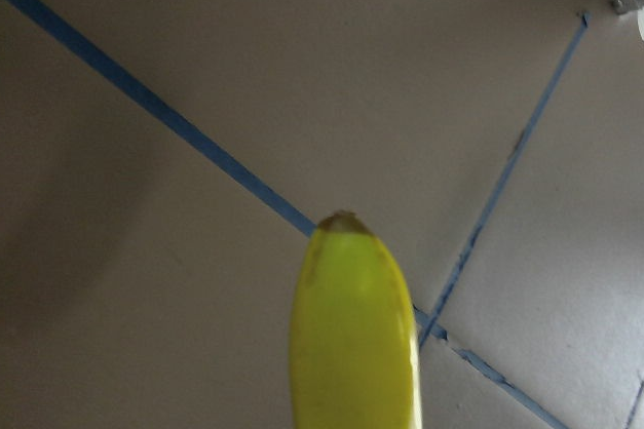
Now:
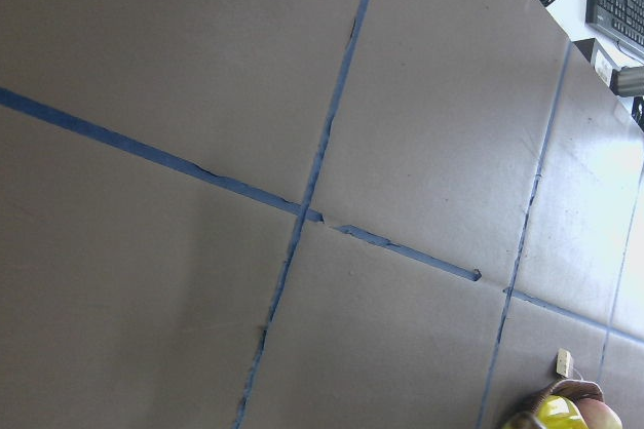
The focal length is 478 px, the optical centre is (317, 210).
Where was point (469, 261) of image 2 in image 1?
[577, 421]
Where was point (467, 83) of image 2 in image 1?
[613, 224]
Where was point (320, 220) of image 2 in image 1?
[444, 338]
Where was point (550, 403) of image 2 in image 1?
out of view
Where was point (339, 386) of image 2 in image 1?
out of view
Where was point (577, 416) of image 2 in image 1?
out of view
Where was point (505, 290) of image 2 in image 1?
out of view
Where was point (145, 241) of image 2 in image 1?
[271, 319]
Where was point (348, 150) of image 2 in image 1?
[487, 267]
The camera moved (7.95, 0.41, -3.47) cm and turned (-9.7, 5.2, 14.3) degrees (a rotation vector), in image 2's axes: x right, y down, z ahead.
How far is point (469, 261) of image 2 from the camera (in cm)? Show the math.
Same point in image 1: (577, 421)
Lens distortion: small
Without the rotation = (577, 421) rotated by (9.7, -5.2, -14.3) degrees = (543, 266)
Shift in x = 543 − 469 = 74 px
Pixels from centre = 543 − 317 = 226 px
Depth = (focal length × move right − pixels from centre × move ahead) ÷ shift = (478 × 7.95 − 226 × (-3.47)) ÷ 74 = (3800.1 − (-784.22)) ÷ 74 = 4584.32 ÷ 74 = 62.0 cm
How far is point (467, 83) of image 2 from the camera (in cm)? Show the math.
Same point in image 1: (613, 224)
Lens distortion: small
Without the rotation = (613, 224) rotated by (9.7, -5.2, -14.3) degrees = (547, 78)
Shift in x = 547 − 467 = 80 px
Pixels from centre = 547 − 317 = 230 px
Depth = (focal length × move right − pixels from centre × move ahead) ÷ shift = (478 × 7.95 − 230 × (-3.47)) ÷ 80 = (3800.1 − (-798.1)) ÷ 80 = 4598.2 ÷ 80 = 57.5 cm
